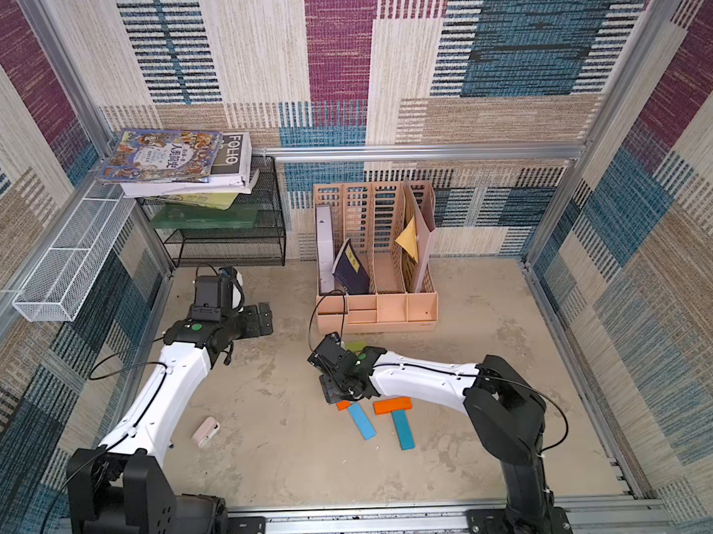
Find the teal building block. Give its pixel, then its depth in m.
(405, 437), 0.876 m
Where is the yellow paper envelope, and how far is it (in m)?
(406, 239), 0.925 m
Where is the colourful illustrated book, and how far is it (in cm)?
(150, 155), 82.9 cm
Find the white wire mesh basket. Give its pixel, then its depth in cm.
(59, 284), 72.1 cm
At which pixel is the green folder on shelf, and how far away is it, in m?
(185, 215), 0.992 m
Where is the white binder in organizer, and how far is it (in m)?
(324, 212), 1.065 m
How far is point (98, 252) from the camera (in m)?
0.728
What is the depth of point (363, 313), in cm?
102.8
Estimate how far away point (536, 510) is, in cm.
61.8
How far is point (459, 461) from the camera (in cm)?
84.4
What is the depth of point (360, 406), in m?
0.914
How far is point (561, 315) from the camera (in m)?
1.123
